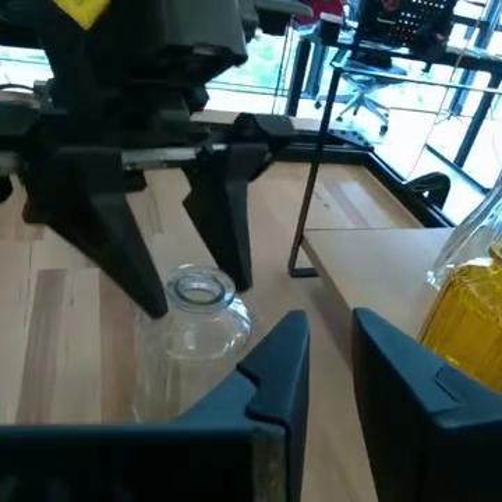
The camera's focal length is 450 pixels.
- What side-to-side motion aligns the claw with the yellow vase seen at (491, 329)?
(A) 8.9 cm to the right
(B) 8.9 cm to the left
- A
- From what the wrist cam shows, up or down to be dead-on the yellow vase seen at (491, 329)?
(A) down
(B) up
- A
- I want to know how far the yellow vase seen at (491, 329) is from the camera.
(A) 104.7 cm
(B) 22.0 cm
(C) 37.0 cm
(D) 62.3 cm
- B
